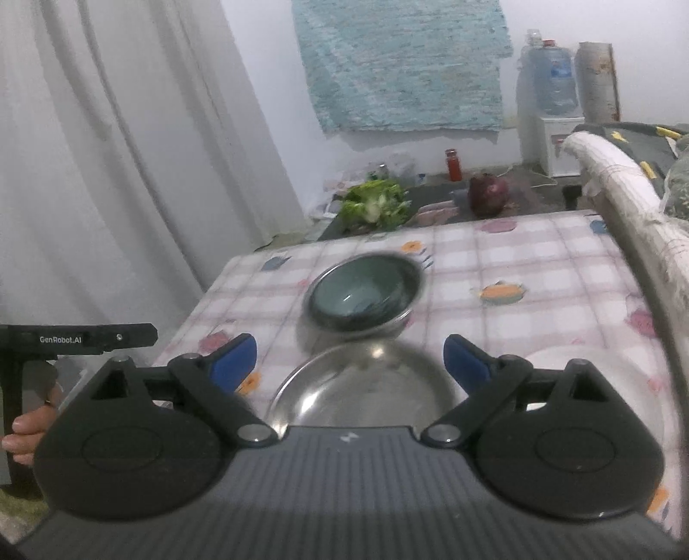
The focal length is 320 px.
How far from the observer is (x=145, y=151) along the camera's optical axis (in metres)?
1.180

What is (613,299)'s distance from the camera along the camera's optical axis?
307 mm

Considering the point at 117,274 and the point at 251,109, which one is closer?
the point at 117,274

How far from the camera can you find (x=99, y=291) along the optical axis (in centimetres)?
100.3

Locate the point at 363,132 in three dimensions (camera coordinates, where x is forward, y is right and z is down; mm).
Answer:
(2070, 93, -901)

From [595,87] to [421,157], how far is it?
1273 millimetres

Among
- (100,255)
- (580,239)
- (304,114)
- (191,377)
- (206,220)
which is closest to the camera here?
(191,377)

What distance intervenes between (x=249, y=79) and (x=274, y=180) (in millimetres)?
621

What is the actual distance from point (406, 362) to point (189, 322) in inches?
17.88

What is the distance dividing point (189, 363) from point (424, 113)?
2093 mm

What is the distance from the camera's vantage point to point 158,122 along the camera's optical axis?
4.076 feet

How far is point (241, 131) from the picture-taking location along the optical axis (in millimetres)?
1665

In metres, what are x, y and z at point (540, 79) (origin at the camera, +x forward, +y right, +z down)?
(1.335, 1.064, -1.032)

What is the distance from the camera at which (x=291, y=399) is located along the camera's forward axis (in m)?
0.334

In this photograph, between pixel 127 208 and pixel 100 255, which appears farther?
pixel 127 208

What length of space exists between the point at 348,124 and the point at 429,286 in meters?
1.867

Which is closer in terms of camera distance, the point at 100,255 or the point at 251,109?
the point at 100,255

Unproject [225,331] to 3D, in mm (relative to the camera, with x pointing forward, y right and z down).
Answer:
(516, -213, 116)

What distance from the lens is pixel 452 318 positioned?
0.391 meters

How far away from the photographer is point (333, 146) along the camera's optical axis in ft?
7.167

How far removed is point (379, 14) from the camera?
1535 millimetres

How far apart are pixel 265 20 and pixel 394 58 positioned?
0.849 meters

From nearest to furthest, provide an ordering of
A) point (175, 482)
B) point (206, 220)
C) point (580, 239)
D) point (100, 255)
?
point (175, 482) < point (580, 239) < point (100, 255) < point (206, 220)
